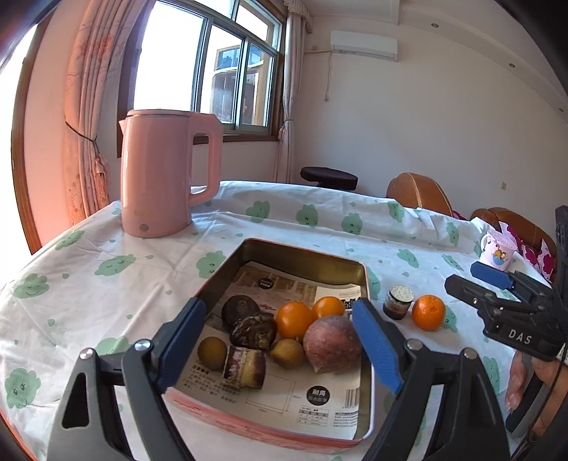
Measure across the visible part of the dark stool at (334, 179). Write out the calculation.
True size ≈ 58.3 cm
Opposite edges: (299, 173), (357, 183)
Size in the image = √((357 − 299)² + (183 − 173)²) = 59 px
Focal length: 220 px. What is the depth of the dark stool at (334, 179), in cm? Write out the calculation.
Distance from the camera = focal length × true size ÷ size in the image = 220 × 58.3 ÷ 59 = 217.4 cm
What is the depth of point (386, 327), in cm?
8.4
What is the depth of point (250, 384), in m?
0.127
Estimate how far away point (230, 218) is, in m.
0.398
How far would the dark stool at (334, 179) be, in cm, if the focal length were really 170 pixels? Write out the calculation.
Distance from the camera = focal length × true size ÷ size in the image = 170 × 58.3 ÷ 59 = 168.0 cm
